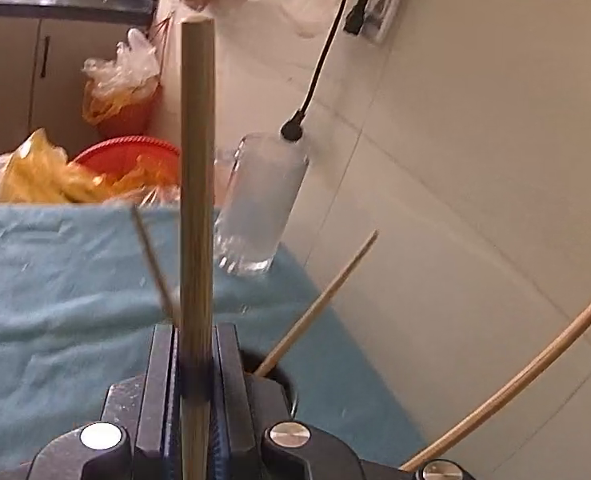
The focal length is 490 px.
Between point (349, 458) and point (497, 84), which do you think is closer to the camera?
point (349, 458)

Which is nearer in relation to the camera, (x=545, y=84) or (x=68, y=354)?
(x=68, y=354)

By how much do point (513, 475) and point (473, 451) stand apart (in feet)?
0.217

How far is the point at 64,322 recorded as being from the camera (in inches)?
16.68

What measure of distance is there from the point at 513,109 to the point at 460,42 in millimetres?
111

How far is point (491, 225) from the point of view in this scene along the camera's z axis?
536 mm

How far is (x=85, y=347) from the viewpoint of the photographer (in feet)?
1.351

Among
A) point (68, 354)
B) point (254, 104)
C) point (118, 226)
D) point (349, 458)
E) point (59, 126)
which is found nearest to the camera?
point (349, 458)

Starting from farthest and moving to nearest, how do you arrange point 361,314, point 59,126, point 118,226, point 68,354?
1. point 59,126
2. point 361,314
3. point 118,226
4. point 68,354

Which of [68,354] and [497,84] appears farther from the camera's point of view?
[497,84]

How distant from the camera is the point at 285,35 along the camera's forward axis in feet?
2.686

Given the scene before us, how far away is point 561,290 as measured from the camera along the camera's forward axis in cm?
46.4

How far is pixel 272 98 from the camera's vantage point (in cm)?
86.8

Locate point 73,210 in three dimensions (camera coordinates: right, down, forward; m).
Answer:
(-0.272, -0.036, 0.564)

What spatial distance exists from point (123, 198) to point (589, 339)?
0.796 meters

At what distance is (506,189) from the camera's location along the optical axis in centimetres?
51.6

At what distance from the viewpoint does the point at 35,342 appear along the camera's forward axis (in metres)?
0.391

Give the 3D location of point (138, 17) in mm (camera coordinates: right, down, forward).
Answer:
(-446, -664, 1299)

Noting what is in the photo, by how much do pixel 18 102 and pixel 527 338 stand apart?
1412 mm

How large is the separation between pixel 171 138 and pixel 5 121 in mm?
549

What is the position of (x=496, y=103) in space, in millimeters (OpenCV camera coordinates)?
(235, -148, 514)

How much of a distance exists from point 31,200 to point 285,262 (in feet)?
1.555

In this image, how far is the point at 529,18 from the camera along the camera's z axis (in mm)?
461
